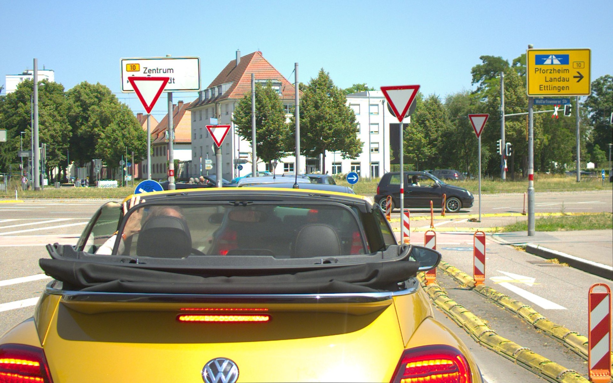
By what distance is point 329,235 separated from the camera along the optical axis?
4639mm

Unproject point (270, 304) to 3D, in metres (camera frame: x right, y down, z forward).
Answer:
(-0.11, 0.38, 3.61)

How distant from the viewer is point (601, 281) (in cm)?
1594

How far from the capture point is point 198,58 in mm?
25510

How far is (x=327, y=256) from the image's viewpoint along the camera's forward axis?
463cm

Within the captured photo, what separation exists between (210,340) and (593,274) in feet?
47.5

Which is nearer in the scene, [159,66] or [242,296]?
[242,296]

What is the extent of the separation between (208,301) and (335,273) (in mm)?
1097

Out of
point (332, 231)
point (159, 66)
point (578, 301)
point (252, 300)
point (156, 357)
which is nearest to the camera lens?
point (156, 357)

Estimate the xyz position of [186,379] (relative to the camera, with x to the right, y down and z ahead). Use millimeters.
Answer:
(-360, 582, 3327)

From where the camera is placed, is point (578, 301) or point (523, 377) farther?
point (578, 301)

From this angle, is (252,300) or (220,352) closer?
(220,352)

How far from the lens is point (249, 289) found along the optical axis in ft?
12.1

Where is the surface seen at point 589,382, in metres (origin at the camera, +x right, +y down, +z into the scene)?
(2.01, 1.36, 7.69)

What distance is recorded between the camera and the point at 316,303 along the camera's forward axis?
11.9 ft

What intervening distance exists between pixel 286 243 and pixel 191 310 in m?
1.16

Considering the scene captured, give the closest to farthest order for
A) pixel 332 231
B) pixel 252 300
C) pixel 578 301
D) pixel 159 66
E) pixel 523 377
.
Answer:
pixel 252 300, pixel 332 231, pixel 523 377, pixel 578 301, pixel 159 66

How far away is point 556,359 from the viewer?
358 inches

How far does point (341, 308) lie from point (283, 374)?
1.11ft

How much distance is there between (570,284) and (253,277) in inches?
482

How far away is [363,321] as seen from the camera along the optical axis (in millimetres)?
3447

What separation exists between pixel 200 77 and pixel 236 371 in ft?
73.8

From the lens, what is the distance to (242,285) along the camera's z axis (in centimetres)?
376
